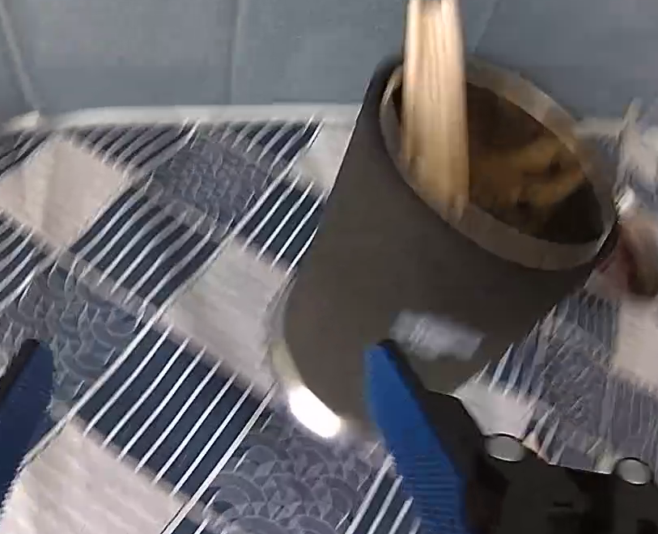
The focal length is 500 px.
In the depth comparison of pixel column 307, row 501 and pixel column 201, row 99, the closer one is pixel column 307, row 501.
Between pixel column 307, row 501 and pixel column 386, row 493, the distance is 0.04 m.
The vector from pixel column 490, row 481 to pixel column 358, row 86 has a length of 0.34 m.
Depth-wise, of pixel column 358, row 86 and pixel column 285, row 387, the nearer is pixel column 285, row 387.
